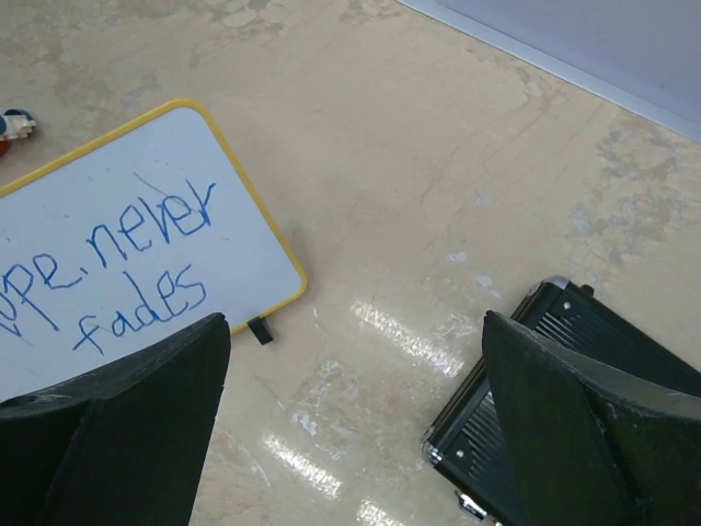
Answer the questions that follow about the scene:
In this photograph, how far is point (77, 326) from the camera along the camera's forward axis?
373mm

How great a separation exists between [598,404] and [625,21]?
50.5cm

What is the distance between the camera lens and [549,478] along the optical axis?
0.326 ft

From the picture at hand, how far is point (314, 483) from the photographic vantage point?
416 mm

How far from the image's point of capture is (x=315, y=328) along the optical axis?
44.8cm

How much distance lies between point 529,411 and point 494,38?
52.5 cm

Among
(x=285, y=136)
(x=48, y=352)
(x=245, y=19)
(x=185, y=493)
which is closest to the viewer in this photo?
(x=185, y=493)

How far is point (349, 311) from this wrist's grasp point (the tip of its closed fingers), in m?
0.30

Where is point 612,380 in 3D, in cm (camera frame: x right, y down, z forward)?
(5.6, 2.5, 9.4)

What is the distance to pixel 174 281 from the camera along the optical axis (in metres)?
0.38

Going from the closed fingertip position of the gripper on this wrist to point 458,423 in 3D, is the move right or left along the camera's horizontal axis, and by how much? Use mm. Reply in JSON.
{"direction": "right", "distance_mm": 86}

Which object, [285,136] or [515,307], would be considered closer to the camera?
[515,307]

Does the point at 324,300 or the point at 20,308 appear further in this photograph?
the point at 324,300

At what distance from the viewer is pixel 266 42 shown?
52.8 cm

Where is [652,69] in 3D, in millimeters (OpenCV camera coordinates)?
(319, -218, 464)

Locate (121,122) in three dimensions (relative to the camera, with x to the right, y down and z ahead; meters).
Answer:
(-0.287, -0.178, 0.515)

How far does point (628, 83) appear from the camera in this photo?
1.594ft

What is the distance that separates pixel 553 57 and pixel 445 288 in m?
0.31

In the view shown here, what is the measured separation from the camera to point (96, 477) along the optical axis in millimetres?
71

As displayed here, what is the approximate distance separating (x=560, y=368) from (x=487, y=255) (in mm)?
369

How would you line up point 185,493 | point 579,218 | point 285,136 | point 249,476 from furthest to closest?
point 285,136 > point 579,218 > point 249,476 > point 185,493

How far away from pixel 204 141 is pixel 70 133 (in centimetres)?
29.9

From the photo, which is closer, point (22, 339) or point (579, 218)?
point (22, 339)

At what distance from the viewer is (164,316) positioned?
1.304 ft

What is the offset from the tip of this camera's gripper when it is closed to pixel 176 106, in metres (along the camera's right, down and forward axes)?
(-0.133, -0.138, 0.165)

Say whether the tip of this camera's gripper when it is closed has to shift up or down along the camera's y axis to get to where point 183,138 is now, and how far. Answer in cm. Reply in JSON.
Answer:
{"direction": "up", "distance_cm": 11.8}

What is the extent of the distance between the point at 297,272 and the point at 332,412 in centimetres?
14.4
